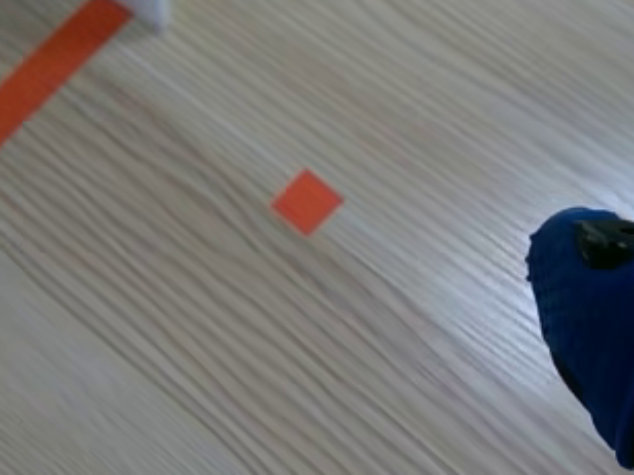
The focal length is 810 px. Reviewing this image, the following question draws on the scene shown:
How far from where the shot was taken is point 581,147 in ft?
1.027

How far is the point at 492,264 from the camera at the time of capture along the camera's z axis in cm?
29.9

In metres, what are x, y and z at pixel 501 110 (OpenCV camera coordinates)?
(0.072, -0.050, 0.317)

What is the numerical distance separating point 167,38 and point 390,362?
0.157m

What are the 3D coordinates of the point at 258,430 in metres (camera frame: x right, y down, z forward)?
(-0.020, 0.067, 0.279)

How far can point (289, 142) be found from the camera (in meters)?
0.312

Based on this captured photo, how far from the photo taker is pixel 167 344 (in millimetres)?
287

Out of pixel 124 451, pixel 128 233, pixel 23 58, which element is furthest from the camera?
pixel 23 58

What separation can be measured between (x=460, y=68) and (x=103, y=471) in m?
0.202

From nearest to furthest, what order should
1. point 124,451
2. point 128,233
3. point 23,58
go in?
point 124,451, point 128,233, point 23,58

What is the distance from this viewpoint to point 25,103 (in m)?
0.315

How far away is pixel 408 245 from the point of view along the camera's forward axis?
0.300 metres

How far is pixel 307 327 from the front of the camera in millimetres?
290

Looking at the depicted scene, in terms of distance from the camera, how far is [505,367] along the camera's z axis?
0.287m

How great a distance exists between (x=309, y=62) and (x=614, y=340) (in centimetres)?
24.2

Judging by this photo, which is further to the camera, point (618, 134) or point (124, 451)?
point (618, 134)

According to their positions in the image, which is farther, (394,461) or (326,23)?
(326,23)

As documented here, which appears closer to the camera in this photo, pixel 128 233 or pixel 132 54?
pixel 128 233

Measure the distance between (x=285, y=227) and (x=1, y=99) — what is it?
12.5 centimetres

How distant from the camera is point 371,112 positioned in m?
0.316

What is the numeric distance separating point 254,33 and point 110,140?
0.073 m

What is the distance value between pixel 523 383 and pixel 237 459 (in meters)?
0.103

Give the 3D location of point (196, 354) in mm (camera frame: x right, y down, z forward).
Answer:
(-43, 42, 287)
